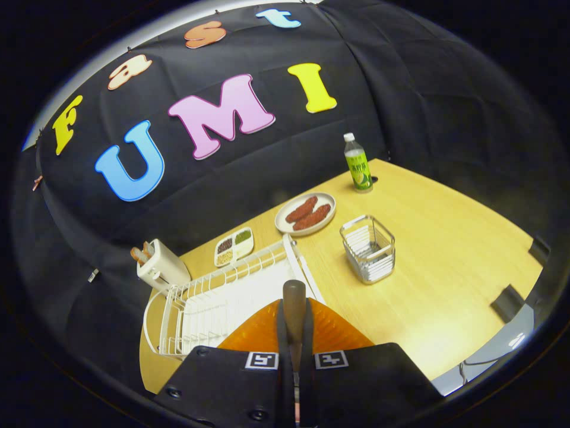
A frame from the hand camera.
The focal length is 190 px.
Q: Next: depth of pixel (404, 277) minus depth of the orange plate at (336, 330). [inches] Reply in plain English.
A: The front-to-back separation from the orange plate at (336, 330) back to pixel (404, 277) is 7.8 inches.
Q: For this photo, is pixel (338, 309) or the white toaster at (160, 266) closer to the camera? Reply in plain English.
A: Looking at pixel (338, 309) and the white toaster at (160, 266), the camera sits closer to pixel (338, 309).
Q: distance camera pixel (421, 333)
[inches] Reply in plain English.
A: The estimated depth of pixel (421, 333) from the camera is 7.3 inches.
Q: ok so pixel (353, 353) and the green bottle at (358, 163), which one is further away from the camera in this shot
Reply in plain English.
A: Looking at pixel (353, 353) and the green bottle at (358, 163), the one further back is the green bottle at (358, 163).
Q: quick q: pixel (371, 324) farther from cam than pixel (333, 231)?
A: no
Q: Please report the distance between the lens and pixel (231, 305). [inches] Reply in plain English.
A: Along the camera's viewing axis, pixel (231, 305) is 15.7 inches out.
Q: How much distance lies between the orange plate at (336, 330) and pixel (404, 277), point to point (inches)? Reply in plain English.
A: The distance from the orange plate at (336, 330) to pixel (404, 277) is 10.9 inches.
